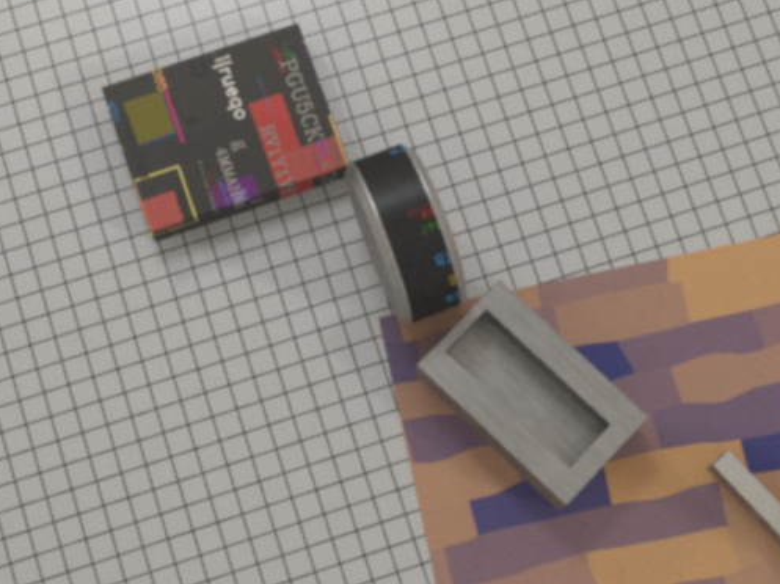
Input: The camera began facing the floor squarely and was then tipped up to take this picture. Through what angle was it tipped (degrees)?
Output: 13 degrees
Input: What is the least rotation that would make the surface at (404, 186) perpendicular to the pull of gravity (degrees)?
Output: 16 degrees
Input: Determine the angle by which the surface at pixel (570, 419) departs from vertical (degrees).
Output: 90 degrees
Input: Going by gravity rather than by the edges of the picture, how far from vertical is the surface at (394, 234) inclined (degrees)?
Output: 77 degrees
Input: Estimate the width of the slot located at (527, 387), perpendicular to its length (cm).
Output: 3 centimeters
